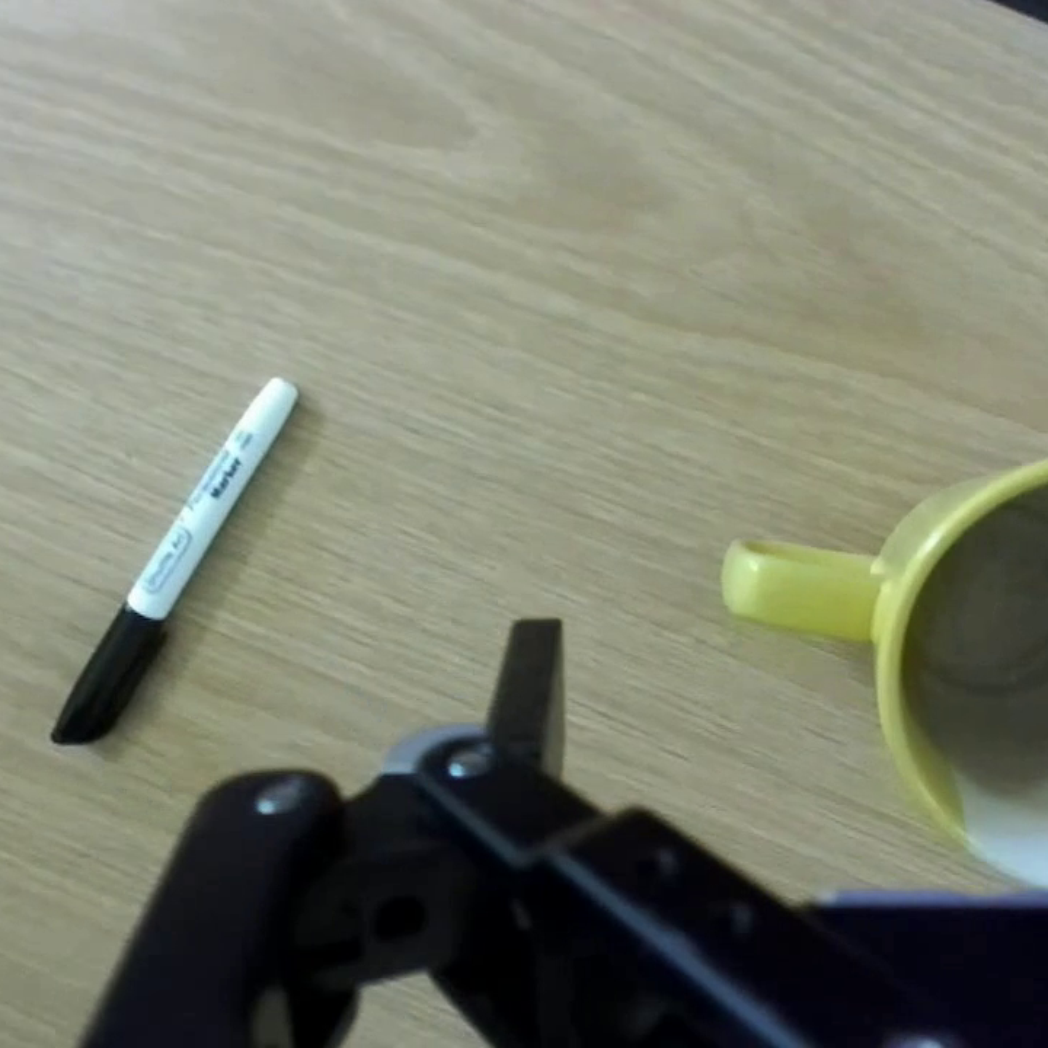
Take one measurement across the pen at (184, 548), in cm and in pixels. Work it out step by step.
True size ≈ 13.3 cm
Endpoints: (72, 744), (282, 380)
Apparent size = sqrt((282 - 72)^2 + (744 - 380)^2) = 420 px
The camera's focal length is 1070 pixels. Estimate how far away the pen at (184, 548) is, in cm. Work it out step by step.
Depth = focal length * true size / apparent size = 1070 * 13.3 / 420 = 33.9 cm
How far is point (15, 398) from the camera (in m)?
0.327
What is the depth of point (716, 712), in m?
0.334
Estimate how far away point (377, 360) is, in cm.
32.3
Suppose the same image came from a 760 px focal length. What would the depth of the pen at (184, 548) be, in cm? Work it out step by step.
Depth = focal length * true size / apparent size = 760 * 13.3 / 420 = 24.1 cm
